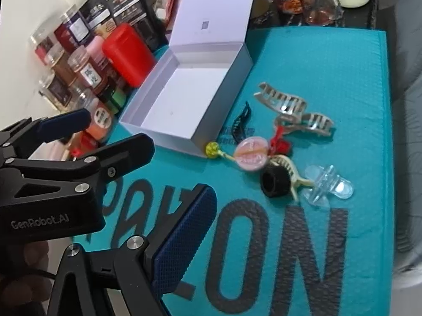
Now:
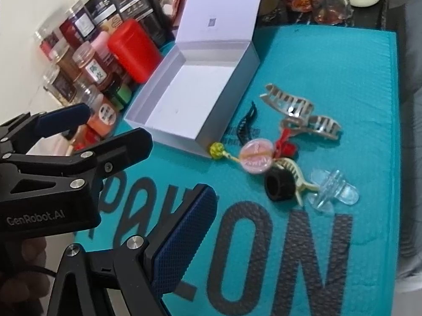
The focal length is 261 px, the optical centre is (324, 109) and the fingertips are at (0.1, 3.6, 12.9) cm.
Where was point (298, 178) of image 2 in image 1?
[293, 174]
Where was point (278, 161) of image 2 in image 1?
[273, 158]
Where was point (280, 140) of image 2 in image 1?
[275, 137]
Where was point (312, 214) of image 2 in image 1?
[308, 209]
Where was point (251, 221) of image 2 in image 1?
[248, 218]
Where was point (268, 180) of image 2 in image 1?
[264, 177]
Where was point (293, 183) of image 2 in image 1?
[288, 180]
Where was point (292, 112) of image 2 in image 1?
[285, 110]
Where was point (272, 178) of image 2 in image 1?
[267, 175]
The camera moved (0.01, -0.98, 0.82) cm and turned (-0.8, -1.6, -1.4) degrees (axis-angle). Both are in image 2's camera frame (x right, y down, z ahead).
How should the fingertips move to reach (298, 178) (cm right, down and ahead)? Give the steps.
Match in image 1: (293, 174)
Lens distortion: small
Corrected for the turn = (293, 174) rotated by (0.8, 1.6, 1.4) degrees = (299, 169)
Disparity in y = 169 − 178 = -9 px, too small to triangulate
Depth by eye ≈ 34.2 cm
Right of the camera ≈ -3.5 cm
Down from the camera ≈ 9.3 cm
From the fingertips = (right, down, depth) − fingertips = (-3.5, 9.3, 34.2) − (0.1, 3.6, 12.9) = (-3.6, 5.7, 21.3) cm
Would the fingertips close on that exact spot? no
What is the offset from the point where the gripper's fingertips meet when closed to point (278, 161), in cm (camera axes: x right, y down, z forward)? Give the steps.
Match in image 1: (273, 158)
Lens distortion: small
Corrected for the turn = (273, 158) rotated by (0.8, 1.6, 1.4) degrees = (280, 153)
Disparity in y = 153 − 161 = -8 px, too small to triangulate
Depth by eye ≈ 36.0 cm
Right of the camera ≈ -6.4 cm
Down from the camera ≈ 7.4 cm
From the fingertips = (right, down, depth) − fingertips = (-6.4, 7.4, 36.0) − (0.1, 3.6, 12.9) = (-6.5, 3.8, 23.1) cm
Would the fingertips close on that exact spot? no
